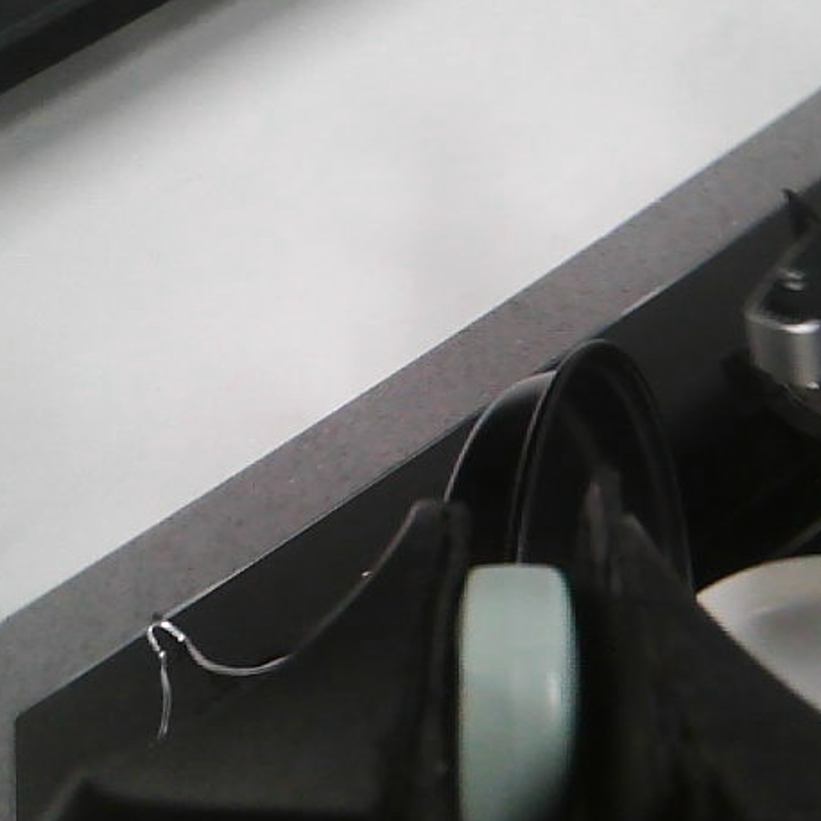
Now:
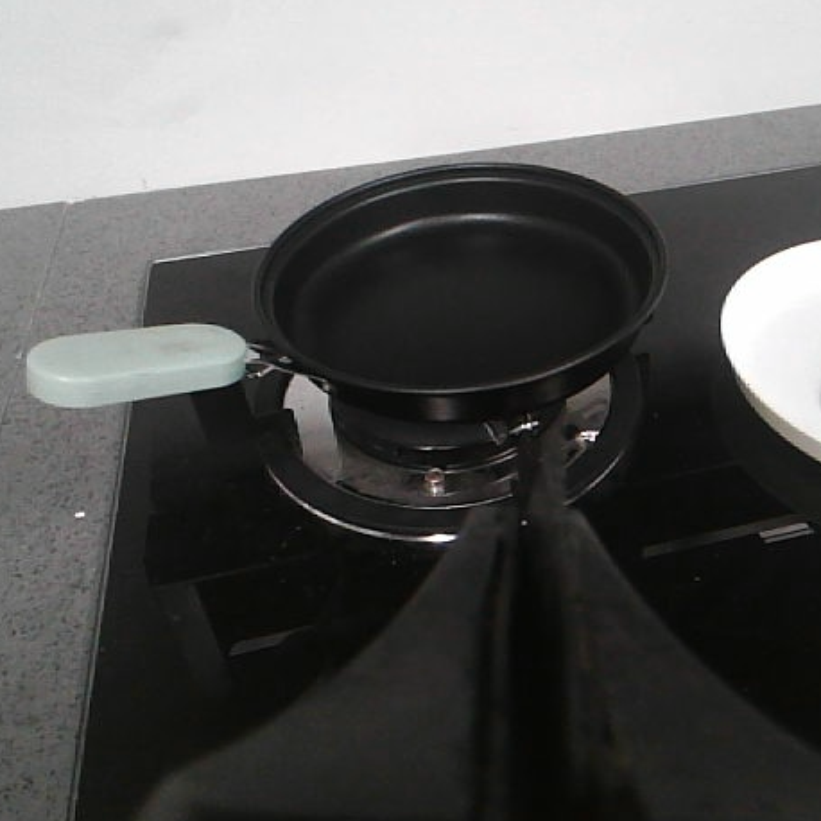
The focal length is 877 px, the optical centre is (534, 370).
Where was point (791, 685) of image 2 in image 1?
out of view
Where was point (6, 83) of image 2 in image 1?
out of view
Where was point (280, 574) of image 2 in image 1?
out of view
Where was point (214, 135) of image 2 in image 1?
[27, 558]
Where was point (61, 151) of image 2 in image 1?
out of view
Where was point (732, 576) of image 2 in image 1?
out of view
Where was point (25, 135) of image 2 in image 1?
out of view
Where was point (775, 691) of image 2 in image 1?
out of view
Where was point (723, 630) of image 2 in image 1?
out of view
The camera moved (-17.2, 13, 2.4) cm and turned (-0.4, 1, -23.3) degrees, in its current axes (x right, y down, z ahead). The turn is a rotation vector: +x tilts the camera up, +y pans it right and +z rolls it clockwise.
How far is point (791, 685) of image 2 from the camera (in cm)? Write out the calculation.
Same point in image 1: out of view, so can't triangulate
Depth by eye: about 30.2 cm
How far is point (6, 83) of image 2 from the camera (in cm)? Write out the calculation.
Same point in image 1: out of view, so can't triangulate
Depth by eye: about 53.0 cm
